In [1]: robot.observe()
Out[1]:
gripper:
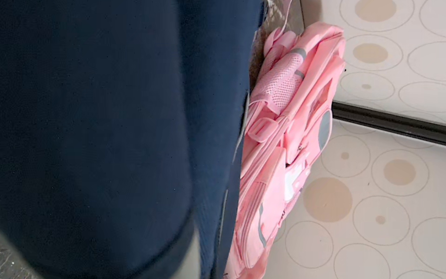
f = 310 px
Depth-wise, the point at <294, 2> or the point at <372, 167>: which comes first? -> It looks like the point at <294, 2> is nearer.
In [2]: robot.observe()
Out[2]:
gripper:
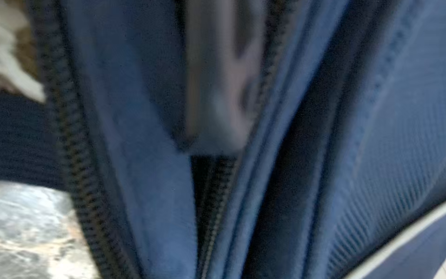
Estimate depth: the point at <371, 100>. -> It's about 7.5 cm away.
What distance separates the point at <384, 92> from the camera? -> About 7.7 cm from the camera.
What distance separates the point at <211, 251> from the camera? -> I'd estimate 8.5 cm.
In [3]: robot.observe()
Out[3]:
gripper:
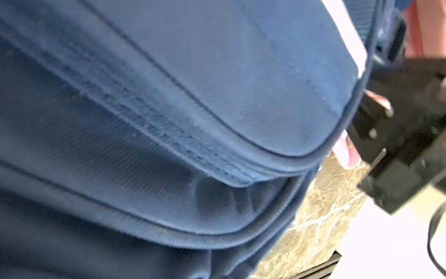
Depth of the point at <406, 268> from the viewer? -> Roughly 66.5 cm.
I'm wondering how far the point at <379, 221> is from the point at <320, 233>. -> About 20.2 cm, straight-line.
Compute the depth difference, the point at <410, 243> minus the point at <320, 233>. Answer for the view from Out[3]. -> That's about 11.8 cm.
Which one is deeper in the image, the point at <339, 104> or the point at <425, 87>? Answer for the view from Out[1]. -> The point at <339, 104> is further.
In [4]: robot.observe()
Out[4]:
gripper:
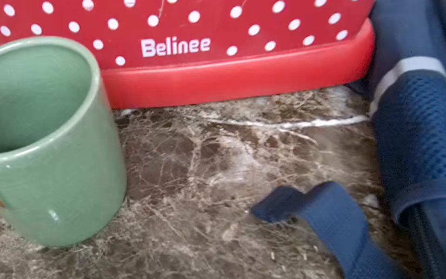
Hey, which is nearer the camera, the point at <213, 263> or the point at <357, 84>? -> The point at <213, 263> is closer to the camera.
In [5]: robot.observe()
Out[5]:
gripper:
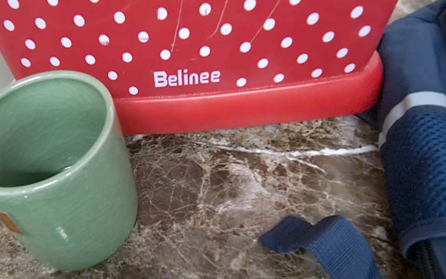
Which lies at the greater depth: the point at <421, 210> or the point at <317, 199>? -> Looks like the point at <317, 199>.
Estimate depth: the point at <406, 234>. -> That's 17.7 cm.
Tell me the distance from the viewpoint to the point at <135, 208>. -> Estimated at 18.7 cm.
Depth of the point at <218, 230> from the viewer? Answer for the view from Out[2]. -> 8.3 cm from the camera.
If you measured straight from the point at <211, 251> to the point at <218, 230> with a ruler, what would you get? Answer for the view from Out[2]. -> Roughly 0.7 cm.
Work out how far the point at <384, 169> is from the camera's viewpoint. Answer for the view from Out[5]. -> It's roughly 22.4 cm from the lens.
